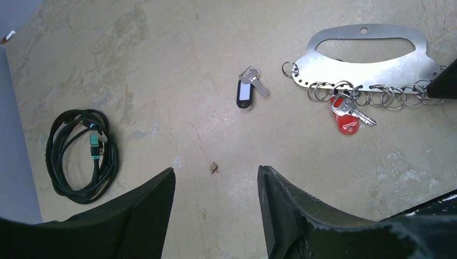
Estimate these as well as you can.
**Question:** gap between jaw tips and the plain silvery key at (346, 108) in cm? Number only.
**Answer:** 19

